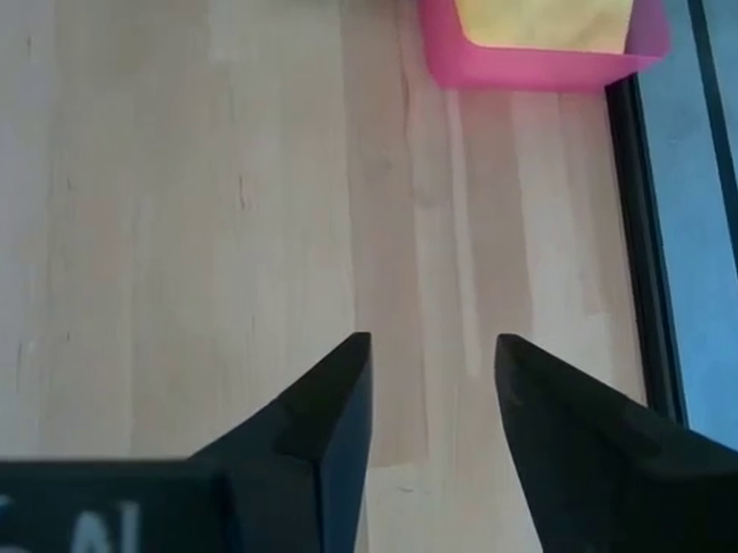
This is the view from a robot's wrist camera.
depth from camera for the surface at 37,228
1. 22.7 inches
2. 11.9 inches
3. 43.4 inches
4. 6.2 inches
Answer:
2
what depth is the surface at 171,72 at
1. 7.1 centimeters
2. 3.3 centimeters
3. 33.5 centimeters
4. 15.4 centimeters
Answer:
3
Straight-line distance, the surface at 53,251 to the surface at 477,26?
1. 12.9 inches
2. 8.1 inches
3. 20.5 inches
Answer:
1
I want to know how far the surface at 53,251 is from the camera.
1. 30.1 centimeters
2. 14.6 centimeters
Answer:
1
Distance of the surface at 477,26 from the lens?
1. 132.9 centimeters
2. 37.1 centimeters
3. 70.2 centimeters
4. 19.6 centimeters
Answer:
2
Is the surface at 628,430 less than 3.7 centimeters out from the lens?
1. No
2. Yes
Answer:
1
